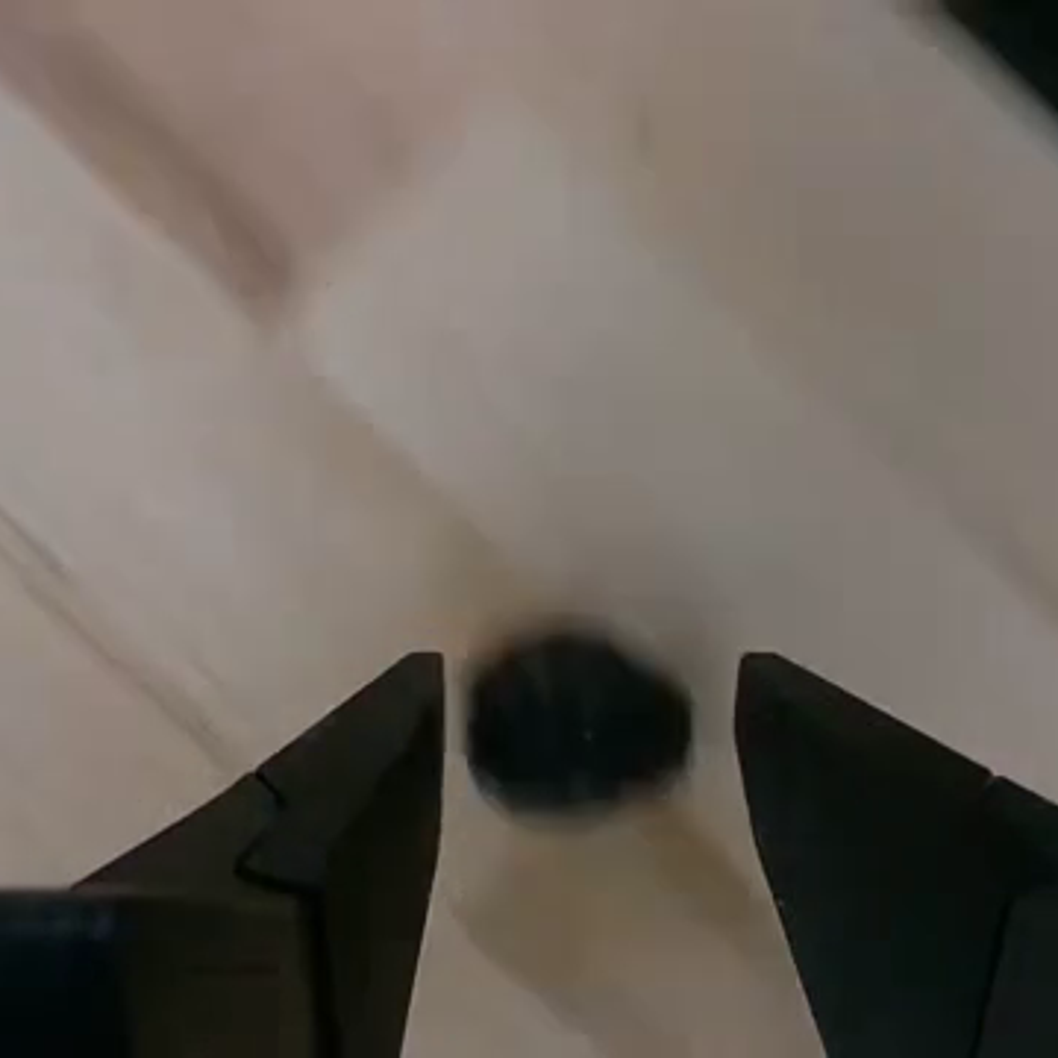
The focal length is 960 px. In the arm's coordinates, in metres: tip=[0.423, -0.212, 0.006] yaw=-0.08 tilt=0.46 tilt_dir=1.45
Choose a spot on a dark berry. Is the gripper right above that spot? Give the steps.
Dark berry: pixel (577, 721)
Where the gripper would land: (606, 702)
Error right in the picture ~ -0.004 m
Error up in the picture ~ -0.002 m
Picture right, in the arm's axes = (cos(yaw), sin(yaw)) = (cos(-0.08), sin(-0.08)) = (0.997, -0.080)
Picture up, in the arm's axes = (-sin(yaw), cos(yaw)) = (0.080, 0.997)
Move = error right * picture right + error up * picture up = -0.004 * (0.997, -0.080) + (-0.002) * (0.080, 0.997) = (-0.004, -0.002) m
Goal = tip + move = (0.423, -0.212) + (-0.004, -0.002) = (0.419, -0.214) m
Length of the move = sqrt((-0.004)**2 + (-0.002)**2) = 0.004 m
Lined up (within 0.02 m)? 0.004 < 0.02, so yes
